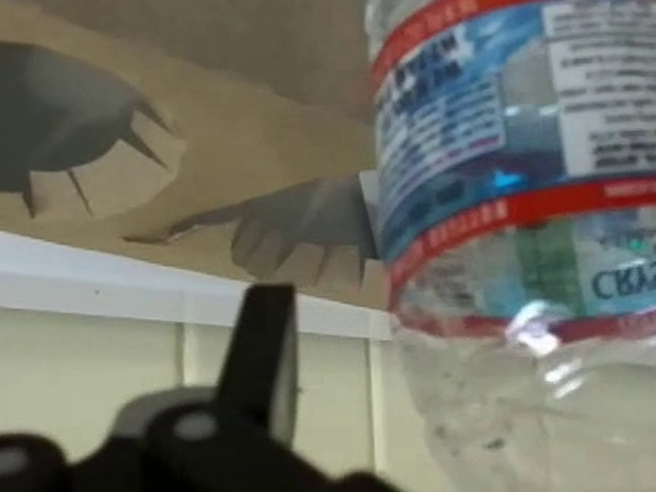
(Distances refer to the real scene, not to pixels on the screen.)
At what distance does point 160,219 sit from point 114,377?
0.151 metres

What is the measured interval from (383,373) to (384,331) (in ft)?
0.098

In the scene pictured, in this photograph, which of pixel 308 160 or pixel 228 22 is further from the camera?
pixel 308 160

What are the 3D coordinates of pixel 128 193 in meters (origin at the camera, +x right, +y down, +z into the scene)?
(-0.050, -0.013, 0.269)

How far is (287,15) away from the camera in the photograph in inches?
9.06

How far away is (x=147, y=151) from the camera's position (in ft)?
0.845

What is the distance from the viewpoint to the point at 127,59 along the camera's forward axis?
0.690ft

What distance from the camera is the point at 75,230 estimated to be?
283 millimetres

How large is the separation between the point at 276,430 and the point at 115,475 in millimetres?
22

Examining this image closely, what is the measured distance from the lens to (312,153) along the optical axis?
25.0 centimetres

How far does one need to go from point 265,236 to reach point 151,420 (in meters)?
0.198

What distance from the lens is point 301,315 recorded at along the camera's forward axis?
0.413 m

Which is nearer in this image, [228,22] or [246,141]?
[228,22]

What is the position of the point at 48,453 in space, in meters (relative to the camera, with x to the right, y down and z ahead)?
(-0.028, 0.021, 0.110)

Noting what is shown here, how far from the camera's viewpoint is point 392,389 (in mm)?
457

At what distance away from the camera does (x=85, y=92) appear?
0.878ft
